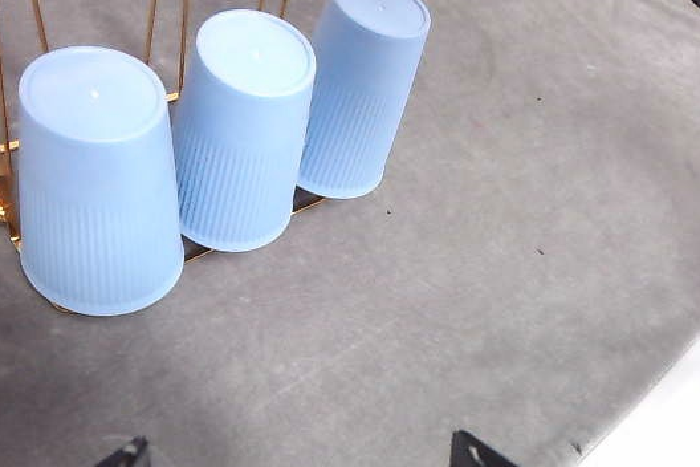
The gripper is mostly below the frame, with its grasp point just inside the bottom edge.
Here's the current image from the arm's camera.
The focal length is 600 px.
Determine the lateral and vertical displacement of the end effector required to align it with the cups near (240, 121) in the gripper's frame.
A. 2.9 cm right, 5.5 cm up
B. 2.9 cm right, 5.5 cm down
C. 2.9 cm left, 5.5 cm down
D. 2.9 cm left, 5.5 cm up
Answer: D.
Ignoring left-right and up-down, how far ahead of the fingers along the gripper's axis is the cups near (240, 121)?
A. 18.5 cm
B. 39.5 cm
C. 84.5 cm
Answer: A.
